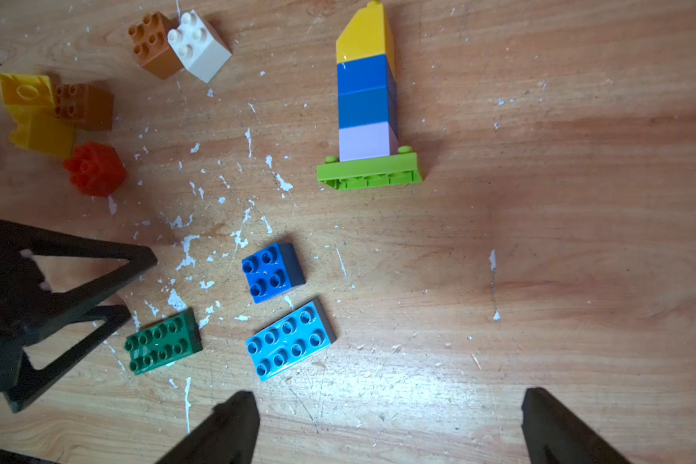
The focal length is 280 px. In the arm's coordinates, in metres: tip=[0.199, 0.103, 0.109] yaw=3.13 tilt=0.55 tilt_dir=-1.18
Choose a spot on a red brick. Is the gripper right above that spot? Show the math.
Red brick: at (95, 169)
Spot straight below the gripper: (424, 329)
Offset right in the image ≈ -0.274 m
Offset up in the image ≈ 0.112 m
Image right, in the arm's axes = (cos(yaw), sin(yaw)) = (cos(3.13), sin(3.13)) = (-1.000, 0.012)
Image up, in the arm's axes = (-sin(yaw), cos(yaw)) = (-0.012, -1.000)
Move = offset right × image right + offset up × image up = -0.274 × (-1.000, 0.012) + 0.112 × (-0.012, -1.000) = (0.273, -0.115) m
Target = tip + move = (0.199, 0.103) + (0.273, -0.115) = (0.472, -0.012) m
Distance to move = √(0.273² + (-0.115)²) = 0.296 m
Lined up (within 0.02 m)? 0.296 ≥ 0.02, so no
